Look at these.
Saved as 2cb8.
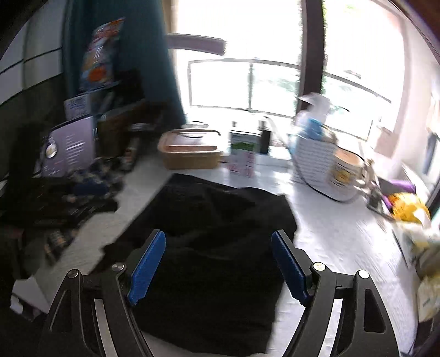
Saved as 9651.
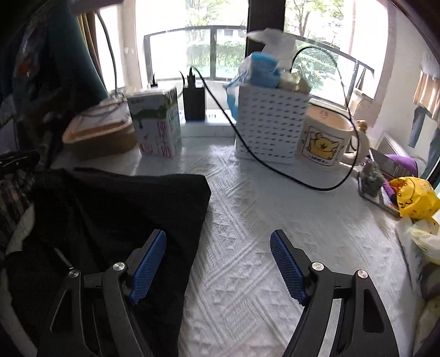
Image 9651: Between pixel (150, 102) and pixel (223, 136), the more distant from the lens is pixel (223, 136).
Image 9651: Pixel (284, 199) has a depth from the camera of 8 inches.
